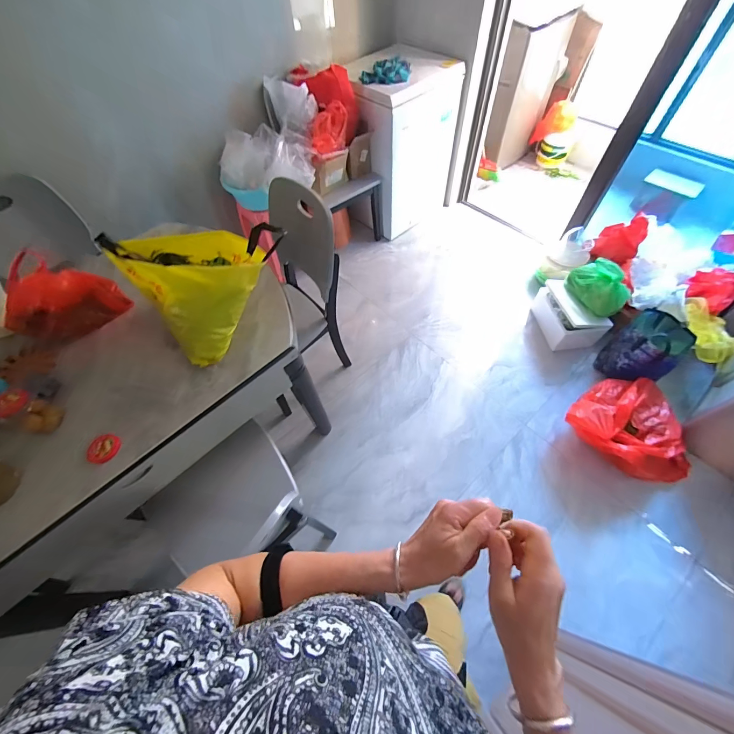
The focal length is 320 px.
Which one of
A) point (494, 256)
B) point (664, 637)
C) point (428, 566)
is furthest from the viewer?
point (494, 256)

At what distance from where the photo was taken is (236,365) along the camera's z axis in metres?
0.914

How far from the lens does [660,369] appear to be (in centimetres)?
134.8

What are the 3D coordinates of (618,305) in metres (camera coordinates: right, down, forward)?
(1.166, -0.283, 1.505)

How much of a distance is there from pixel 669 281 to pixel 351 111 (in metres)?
1.761

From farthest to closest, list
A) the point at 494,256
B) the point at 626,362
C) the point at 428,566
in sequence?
the point at 494,256
the point at 626,362
the point at 428,566

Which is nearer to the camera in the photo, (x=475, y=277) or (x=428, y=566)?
(x=428, y=566)

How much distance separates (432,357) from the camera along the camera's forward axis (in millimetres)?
1723

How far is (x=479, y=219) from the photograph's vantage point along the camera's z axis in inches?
98.84

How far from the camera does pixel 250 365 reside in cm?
91.6

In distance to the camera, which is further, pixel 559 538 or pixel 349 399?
pixel 349 399

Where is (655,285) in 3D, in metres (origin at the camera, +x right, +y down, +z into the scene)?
(1.379, -0.389, 1.551)

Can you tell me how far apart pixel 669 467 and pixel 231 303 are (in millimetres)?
1698

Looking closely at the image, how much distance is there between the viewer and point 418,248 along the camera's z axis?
2182 mm

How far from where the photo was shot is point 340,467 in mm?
1466

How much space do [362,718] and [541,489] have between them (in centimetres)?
142.9

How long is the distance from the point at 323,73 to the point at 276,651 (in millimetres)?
2049

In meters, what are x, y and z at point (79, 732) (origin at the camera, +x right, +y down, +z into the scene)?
(-0.130, 0.165, 0.146)

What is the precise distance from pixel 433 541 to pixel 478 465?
1252 mm

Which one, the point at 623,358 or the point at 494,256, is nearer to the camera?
the point at 623,358

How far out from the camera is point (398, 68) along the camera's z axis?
1637 millimetres

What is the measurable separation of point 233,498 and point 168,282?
67.3cm

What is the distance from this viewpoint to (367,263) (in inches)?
84.26
